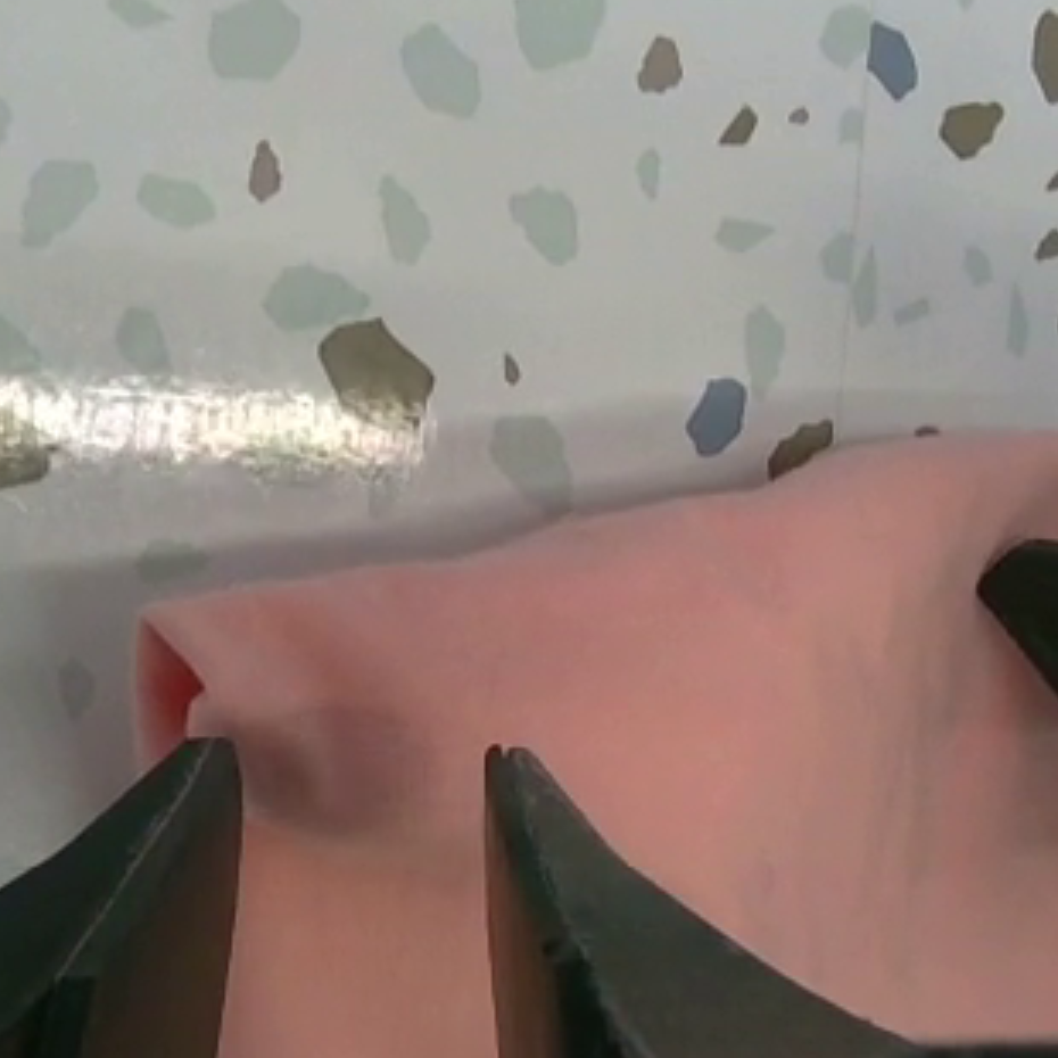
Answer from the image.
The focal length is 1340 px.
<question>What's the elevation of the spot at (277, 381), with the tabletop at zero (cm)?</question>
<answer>Approx. 0.0 cm</answer>
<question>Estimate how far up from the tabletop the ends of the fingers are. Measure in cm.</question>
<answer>Approx. 6.1 cm</answer>
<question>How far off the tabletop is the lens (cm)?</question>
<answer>Approx. 19.1 cm</answer>
